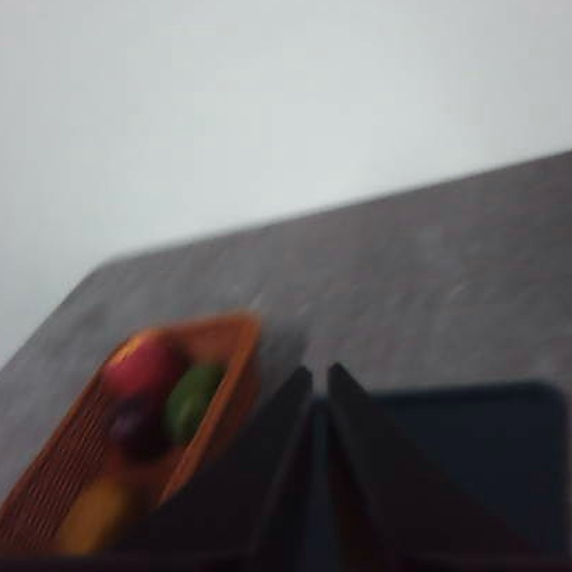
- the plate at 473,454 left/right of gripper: Right.
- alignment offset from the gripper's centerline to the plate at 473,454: Right by 0.112 metres, down by 0.239 metres.
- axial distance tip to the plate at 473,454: 0.262 metres.
